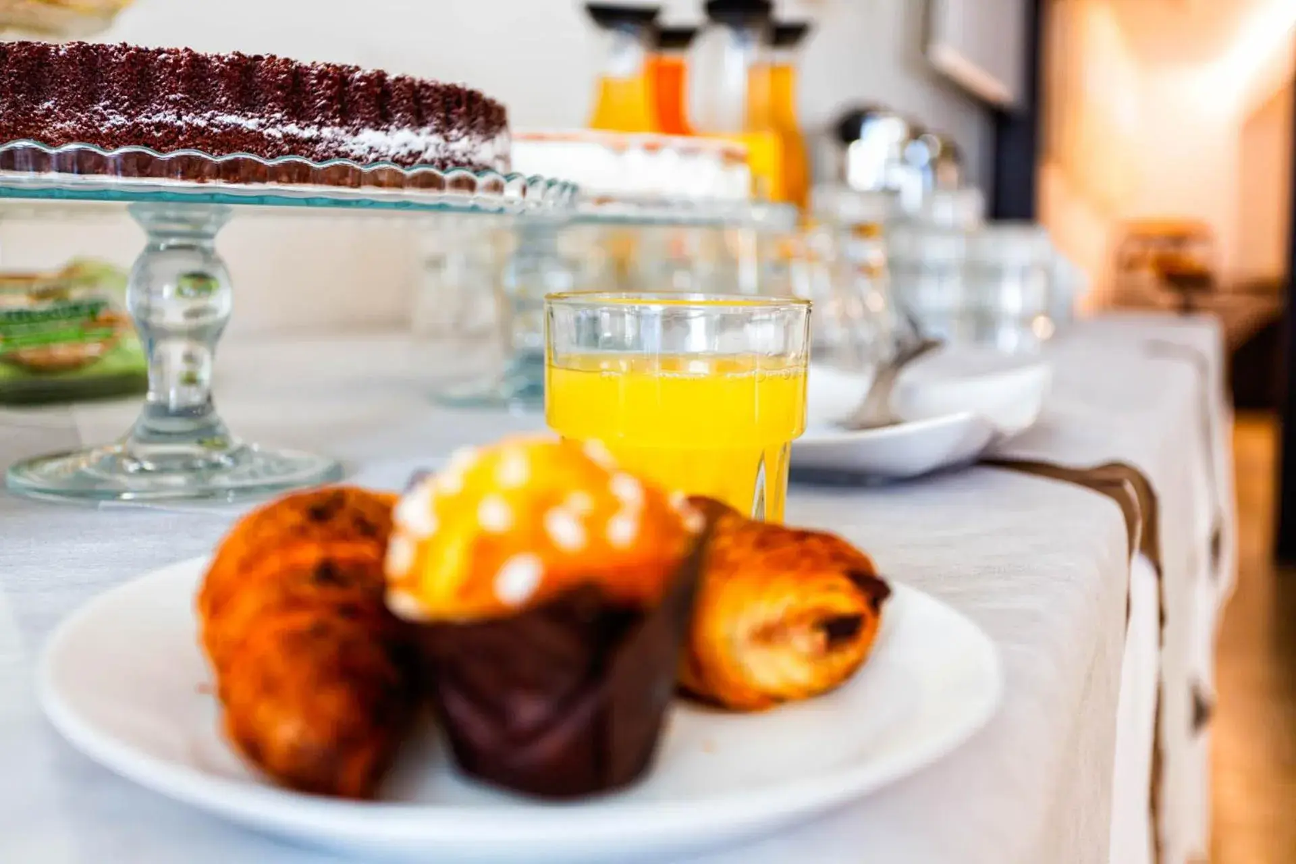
In reality, the dark muffin wrapper seen at 561,688 is 2.4 inches wide.
To grasp the croissant seen at 310,641, the gripper must open about 1.9 inches.
From where the picture was taken, the dark muffin wrapper seen at 561,688 is about 18.0 inches away.
The span of the glass of orange juice seen at 684,387 from edge to edge is 3.5 inches.
Measured from the camera, the farther of the glass bottle with orange juice seen at 788,108 and the glass of orange juice seen at 684,387 is the glass bottle with orange juice.
